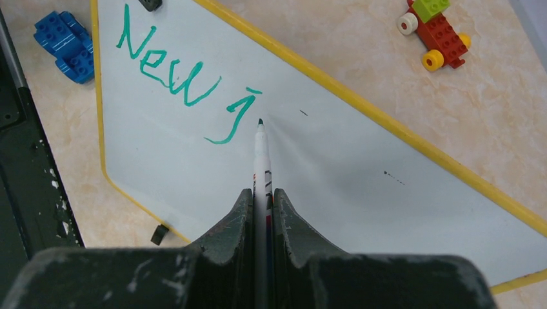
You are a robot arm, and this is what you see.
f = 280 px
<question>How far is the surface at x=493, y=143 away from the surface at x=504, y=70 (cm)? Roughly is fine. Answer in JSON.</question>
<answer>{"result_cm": 11}</answer>
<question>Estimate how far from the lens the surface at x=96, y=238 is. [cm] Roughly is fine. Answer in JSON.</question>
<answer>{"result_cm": 37}</answer>
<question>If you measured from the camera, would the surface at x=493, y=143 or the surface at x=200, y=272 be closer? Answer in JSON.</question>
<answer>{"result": "surface at x=200, y=272"}</answer>
